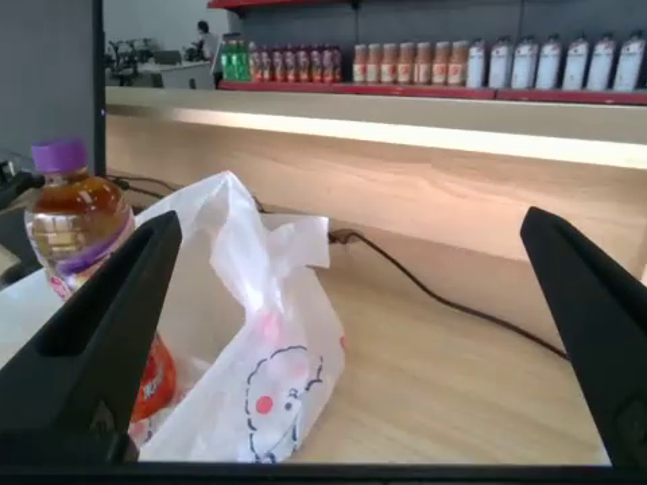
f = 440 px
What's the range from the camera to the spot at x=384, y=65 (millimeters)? Roughly 1835 millimeters.
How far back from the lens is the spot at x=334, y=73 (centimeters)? Maybe 196.3 centimeters.
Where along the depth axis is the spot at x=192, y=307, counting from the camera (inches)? Depth: 13.6 inches.
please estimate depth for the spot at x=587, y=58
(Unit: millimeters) It's about 1482 millimeters away.
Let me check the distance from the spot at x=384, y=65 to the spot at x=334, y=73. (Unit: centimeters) Around 24.2 centimeters.
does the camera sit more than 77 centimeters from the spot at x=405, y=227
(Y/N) N
